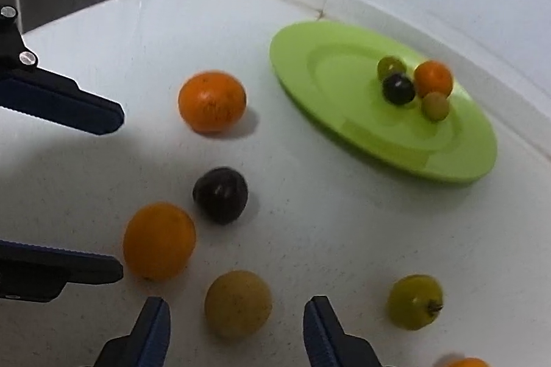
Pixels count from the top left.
- Work out how far the tan round fruit at 239,298 is from the green plate at 323,62. I need it in millimetres. Number only.
= 244
- the small orange at 161,235 how wide
I need it in millimetres. Number only.
= 30
- Give your best guess for how wide the glossy dark fruit at 222,188 is. I need it in millimetres. Number only.
= 26
